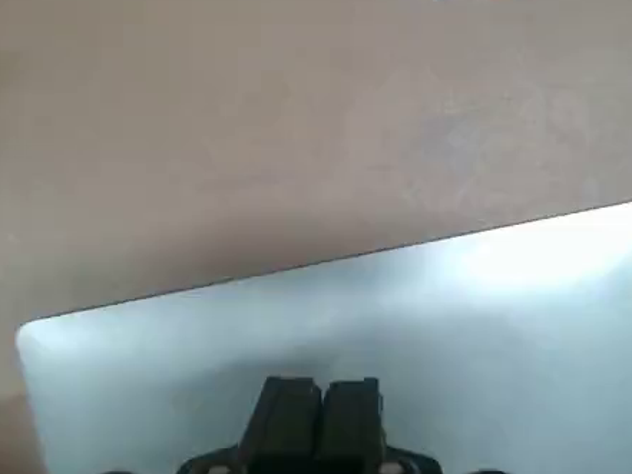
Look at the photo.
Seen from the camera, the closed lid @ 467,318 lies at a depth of 23.8 centimetres.
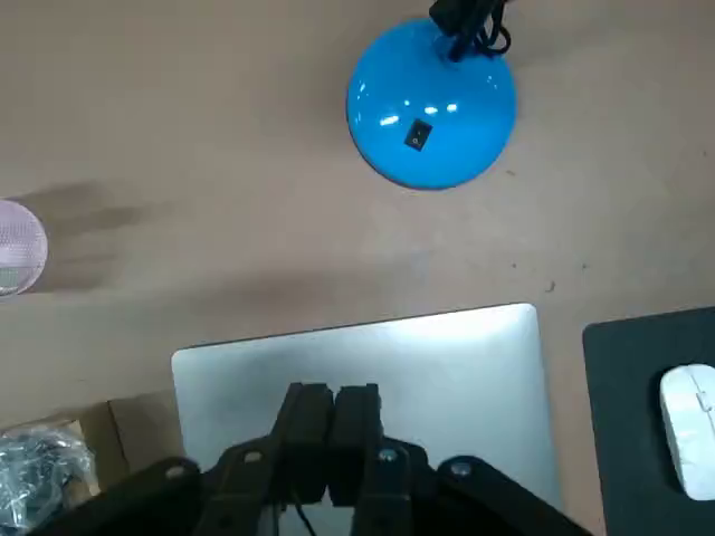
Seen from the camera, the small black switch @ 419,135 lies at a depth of 32.9 centimetres.
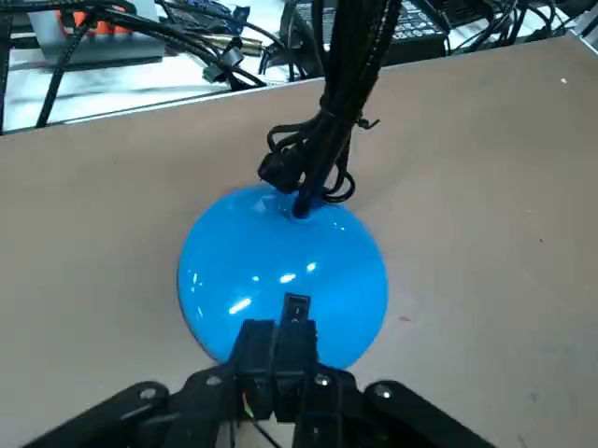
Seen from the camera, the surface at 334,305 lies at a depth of 23.3 centimetres.
